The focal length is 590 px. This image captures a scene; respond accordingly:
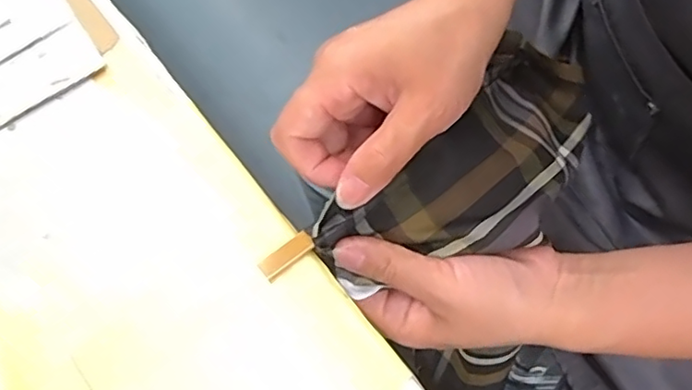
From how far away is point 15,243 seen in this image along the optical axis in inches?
11.67

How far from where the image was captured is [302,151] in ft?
0.894

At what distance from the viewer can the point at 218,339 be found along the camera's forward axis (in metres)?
0.259

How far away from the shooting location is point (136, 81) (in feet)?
1.096

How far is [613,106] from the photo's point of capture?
40.5cm

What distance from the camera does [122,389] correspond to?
25.5cm

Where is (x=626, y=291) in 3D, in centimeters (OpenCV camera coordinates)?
(13.8, 4.7, 27.3)

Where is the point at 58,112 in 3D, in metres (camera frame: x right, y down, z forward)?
(-0.146, -0.042, 0.331)

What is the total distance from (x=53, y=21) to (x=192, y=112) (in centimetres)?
9.8

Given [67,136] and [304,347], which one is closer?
[304,347]

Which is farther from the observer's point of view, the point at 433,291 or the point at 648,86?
the point at 648,86

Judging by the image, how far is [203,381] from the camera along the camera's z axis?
251 millimetres

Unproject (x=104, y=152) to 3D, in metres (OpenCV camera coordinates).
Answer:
(-0.120, -0.021, 0.319)

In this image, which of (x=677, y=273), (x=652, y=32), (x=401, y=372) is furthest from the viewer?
(x=652, y=32)

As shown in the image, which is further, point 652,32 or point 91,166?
point 652,32

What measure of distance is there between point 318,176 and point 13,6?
21.9 cm

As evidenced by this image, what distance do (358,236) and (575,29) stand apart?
0.272m

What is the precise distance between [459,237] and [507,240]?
0.076 feet

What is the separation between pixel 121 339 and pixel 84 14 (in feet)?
0.645

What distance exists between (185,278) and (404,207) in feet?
0.348

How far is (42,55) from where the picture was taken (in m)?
0.349

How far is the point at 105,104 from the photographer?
32.9cm

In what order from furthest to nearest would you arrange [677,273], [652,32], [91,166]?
[652,32] > [91,166] > [677,273]
